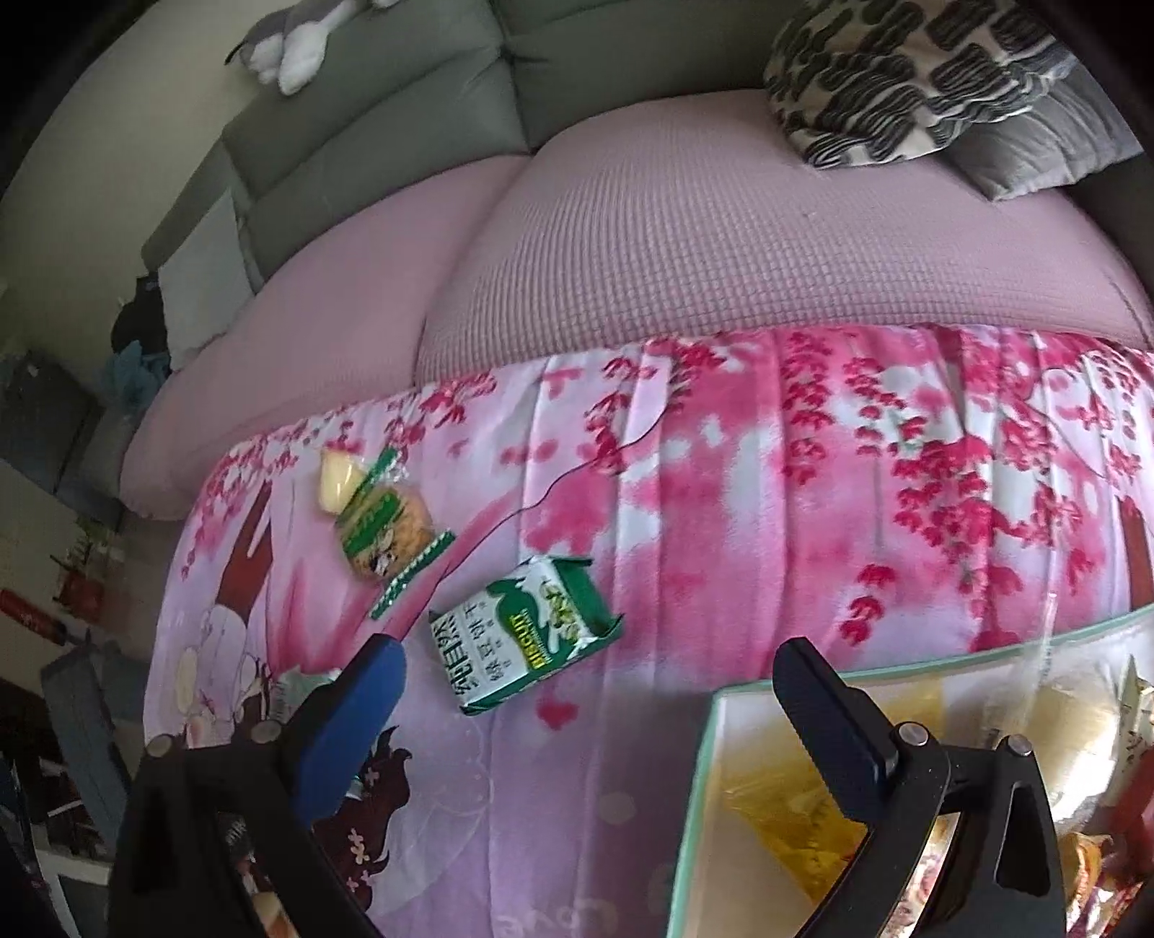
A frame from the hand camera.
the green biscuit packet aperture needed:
42 millimeters
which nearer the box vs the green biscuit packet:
the box
